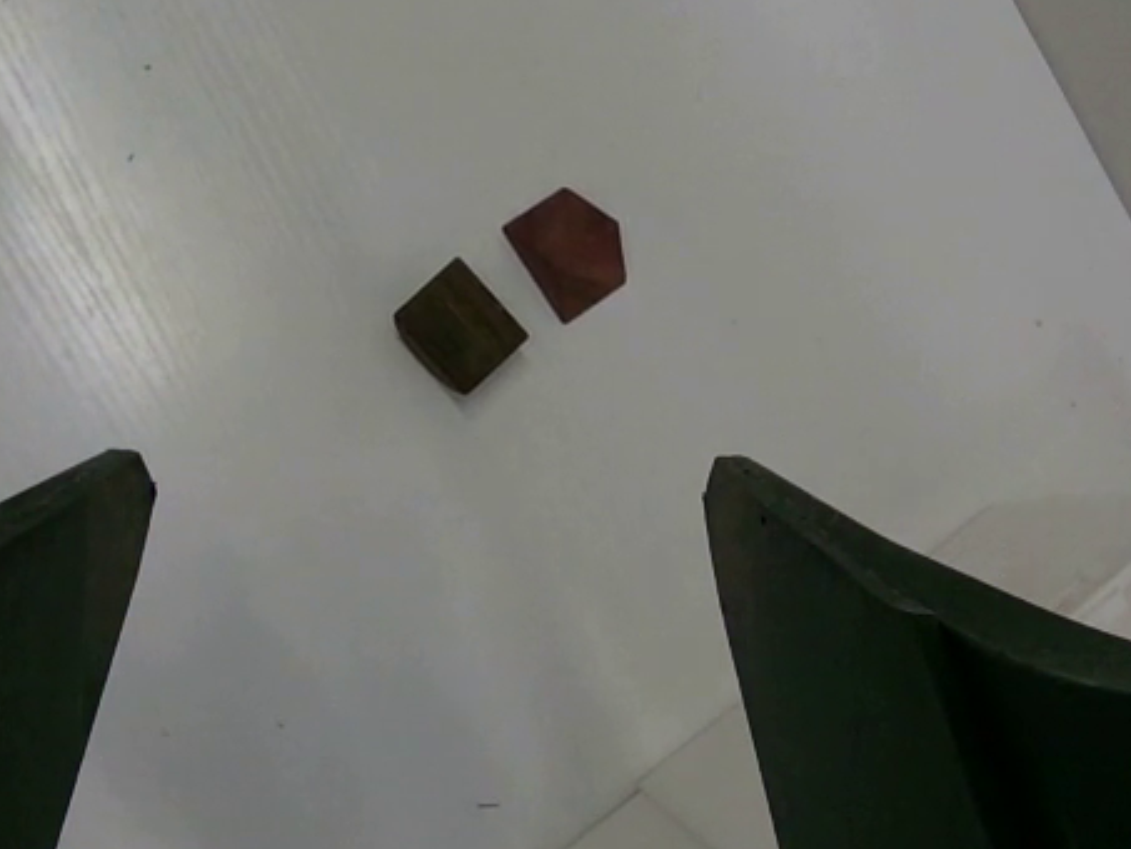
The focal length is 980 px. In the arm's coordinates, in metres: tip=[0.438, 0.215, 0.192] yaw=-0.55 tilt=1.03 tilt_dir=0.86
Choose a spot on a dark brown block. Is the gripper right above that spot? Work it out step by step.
Dark brown block: at (453, 325)
Going straight down, the gripper lands at: (304, 479)
Error right in the picture ≈ 0.045 m
Error up in the picture ≈ 0.050 m
Picture right, in the arm's axes = (cos(yaw), sin(yaw)) = (cos(-0.55), sin(-0.55)) = (0.853, -0.523)
Picture up, in the arm's axes = (-sin(yaw), cos(yaw)) = (0.523, 0.853)
Move = error right × picture right + error up × picture up = 0.045 × (0.853, -0.523) + 0.050 × (0.523, 0.853) = (0.065, 0.019) m
Goal = tip + move = (0.438, 0.215) + (0.065, 0.019) = (0.503, 0.234) m
Distance to move = √(0.065² + 0.019²) = 0.068 m
Lined up (within 0.02 m)? 0.068 ≥ 0.02, so no
